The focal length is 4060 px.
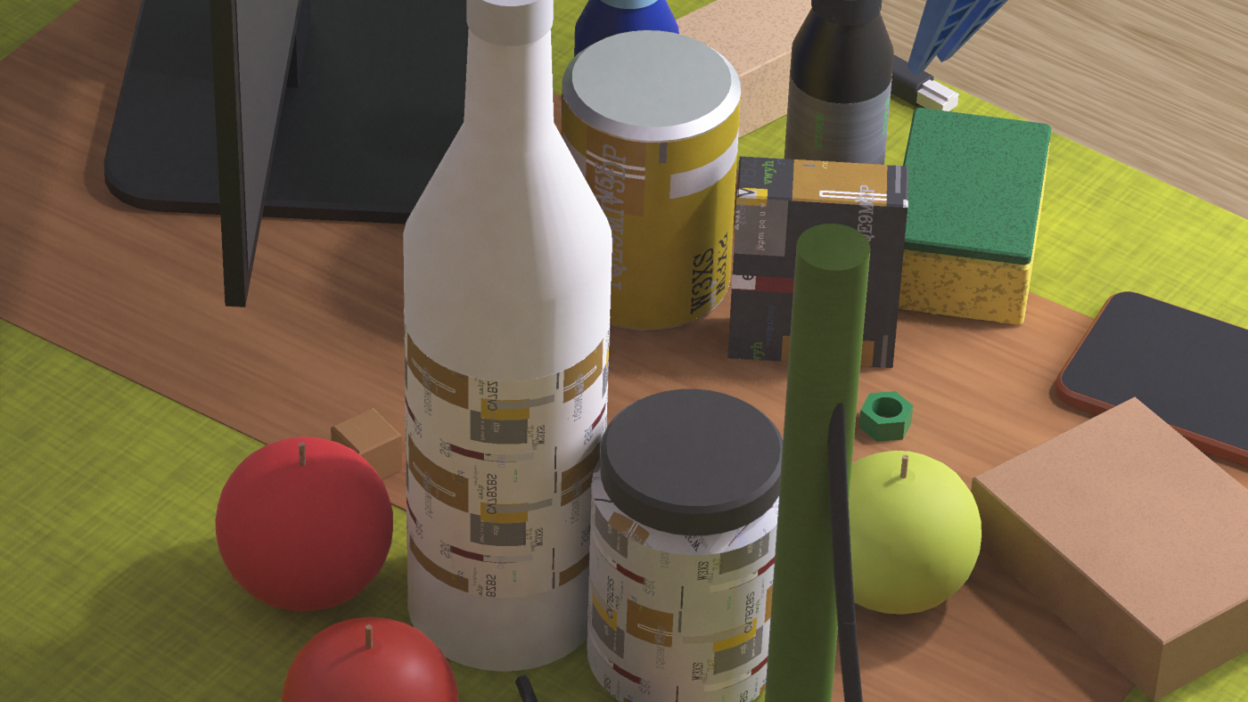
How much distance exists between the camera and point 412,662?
1493 millimetres

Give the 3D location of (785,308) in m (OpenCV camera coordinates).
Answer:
(0.067, -0.018, 1.691)

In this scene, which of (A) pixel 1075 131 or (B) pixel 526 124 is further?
(A) pixel 1075 131

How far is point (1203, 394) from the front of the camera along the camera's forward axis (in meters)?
1.69

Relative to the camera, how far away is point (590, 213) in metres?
1.46

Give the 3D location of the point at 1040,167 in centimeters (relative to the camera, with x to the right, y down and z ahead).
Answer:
(18.0, -7.9, 175.1)

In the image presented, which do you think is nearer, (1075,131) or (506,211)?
(506,211)

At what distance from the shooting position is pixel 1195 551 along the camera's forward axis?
5.194 ft

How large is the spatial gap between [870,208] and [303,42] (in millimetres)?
322

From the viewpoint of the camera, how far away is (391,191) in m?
1.77

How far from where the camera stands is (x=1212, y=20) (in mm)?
2992

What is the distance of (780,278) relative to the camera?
168.1 centimetres

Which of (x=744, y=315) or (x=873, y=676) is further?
(x=744, y=315)

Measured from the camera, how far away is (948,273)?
1719mm

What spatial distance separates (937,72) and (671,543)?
1487 millimetres

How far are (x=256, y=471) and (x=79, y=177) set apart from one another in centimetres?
27.7

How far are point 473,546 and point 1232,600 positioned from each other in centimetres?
29.4
